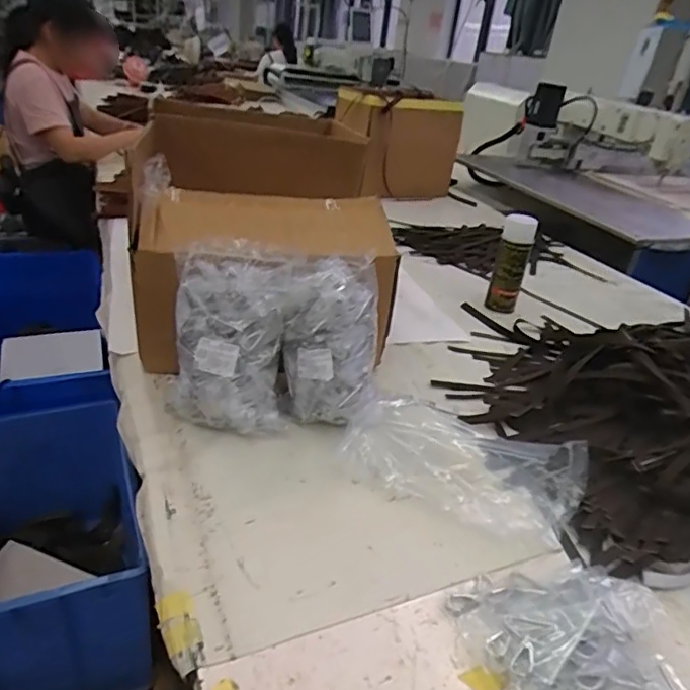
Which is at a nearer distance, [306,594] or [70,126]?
[306,594]

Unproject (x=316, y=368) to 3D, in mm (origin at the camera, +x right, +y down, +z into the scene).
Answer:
(-37, 31, 725)

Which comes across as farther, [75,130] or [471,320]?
[75,130]

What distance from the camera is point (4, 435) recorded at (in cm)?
131.7

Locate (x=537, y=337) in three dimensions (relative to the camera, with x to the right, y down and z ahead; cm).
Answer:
(37.3, -1.5, 109.1)

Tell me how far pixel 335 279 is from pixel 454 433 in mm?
267

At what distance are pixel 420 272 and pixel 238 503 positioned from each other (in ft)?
2.764

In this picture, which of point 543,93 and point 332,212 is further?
point 543,93

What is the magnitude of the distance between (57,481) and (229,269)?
3.755ft

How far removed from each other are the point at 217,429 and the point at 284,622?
0.288 metres

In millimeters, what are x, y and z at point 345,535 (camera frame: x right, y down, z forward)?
(1, 208, 614)

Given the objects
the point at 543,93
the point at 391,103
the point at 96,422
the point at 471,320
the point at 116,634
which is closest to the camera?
the point at 116,634

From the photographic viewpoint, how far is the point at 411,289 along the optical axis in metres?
1.180

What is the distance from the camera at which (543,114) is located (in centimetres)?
204.3

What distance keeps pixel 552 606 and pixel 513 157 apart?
6.530 feet

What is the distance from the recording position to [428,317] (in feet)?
3.806

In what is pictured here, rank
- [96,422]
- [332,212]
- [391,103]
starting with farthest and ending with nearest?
1. [391,103]
2. [96,422]
3. [332,212]

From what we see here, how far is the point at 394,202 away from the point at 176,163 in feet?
3.717

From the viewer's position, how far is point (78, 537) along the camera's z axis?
1.435 m

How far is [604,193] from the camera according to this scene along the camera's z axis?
2.026 metres

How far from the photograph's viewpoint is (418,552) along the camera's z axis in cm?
60.7

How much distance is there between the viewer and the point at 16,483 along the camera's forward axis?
1.487 m

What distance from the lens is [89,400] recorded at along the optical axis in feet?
4.411
